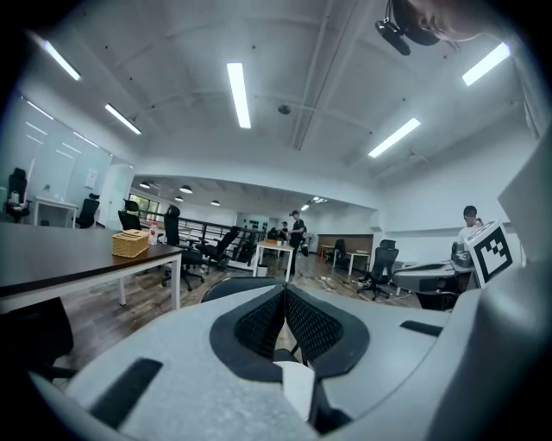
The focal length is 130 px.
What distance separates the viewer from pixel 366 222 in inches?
154.33

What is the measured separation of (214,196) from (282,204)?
9.088 feet

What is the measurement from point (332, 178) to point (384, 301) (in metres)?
3.029

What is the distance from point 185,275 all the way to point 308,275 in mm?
2746

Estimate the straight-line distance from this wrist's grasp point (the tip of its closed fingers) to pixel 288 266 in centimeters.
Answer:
262.0

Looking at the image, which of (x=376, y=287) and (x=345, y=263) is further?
(x=345, y=263)

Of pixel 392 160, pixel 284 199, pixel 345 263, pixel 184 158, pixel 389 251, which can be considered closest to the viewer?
pixel 389 251

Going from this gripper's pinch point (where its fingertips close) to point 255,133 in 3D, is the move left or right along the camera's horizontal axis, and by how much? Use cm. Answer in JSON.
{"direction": "left", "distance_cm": 64.7}

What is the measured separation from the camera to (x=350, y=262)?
3560mm

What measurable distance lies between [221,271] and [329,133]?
12.684 ft

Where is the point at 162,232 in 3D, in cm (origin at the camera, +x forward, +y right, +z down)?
(185.1, -206.7, 19.9)

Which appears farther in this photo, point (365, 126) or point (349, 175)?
point (349, 175)

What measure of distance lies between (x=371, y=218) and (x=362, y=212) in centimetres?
74.9

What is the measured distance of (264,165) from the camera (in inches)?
123.97

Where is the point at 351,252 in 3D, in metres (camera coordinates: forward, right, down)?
(3.964, 2.380, 1.063)

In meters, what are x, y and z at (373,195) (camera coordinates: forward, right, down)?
(3.308, 2.750, -0.758)

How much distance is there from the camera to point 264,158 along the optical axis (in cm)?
316.6

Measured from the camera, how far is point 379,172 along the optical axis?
304.5 centimetres

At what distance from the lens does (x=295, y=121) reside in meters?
2.510

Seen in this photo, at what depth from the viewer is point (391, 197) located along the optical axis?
9.827 ft

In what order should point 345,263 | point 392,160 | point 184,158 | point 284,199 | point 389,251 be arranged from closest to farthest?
point 389,251 < point 392,160 < point 184,158 < point 345,263 < point 284,199

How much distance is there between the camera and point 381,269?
1.967 meters

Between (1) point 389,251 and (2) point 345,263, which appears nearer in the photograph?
(1) point 389,251

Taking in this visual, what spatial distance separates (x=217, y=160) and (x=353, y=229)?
5052 mm

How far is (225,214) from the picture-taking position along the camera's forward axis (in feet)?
16.186

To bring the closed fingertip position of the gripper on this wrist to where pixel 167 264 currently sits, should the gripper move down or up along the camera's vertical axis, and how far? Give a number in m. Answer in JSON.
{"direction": "down", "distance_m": 0.736}

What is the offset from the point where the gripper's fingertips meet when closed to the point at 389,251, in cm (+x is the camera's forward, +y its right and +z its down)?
(181.5, 197.1, 49.3)
